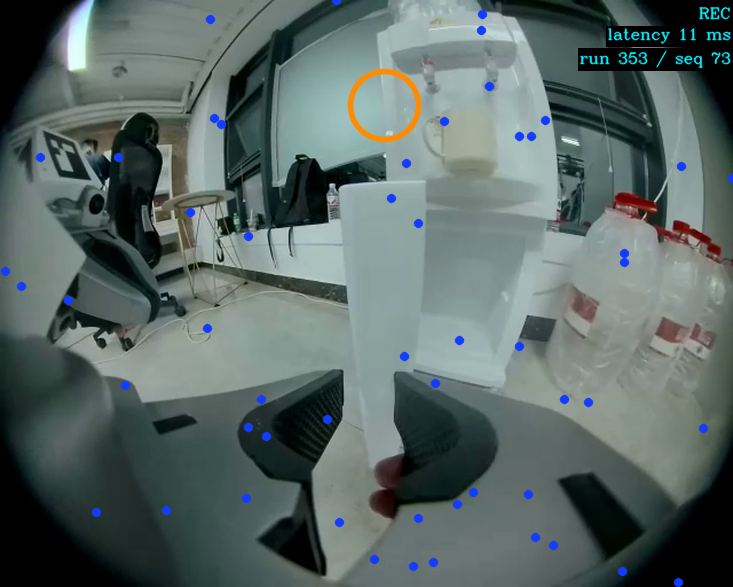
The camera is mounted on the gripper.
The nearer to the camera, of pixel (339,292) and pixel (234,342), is pixel (234,342).
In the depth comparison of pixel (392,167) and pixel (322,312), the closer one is pixel (392,167).
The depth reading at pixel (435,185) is 0.241 m.
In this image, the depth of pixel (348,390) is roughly 0.390 m.
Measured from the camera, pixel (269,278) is 1.119 m away.
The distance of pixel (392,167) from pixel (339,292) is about 0.636 m.
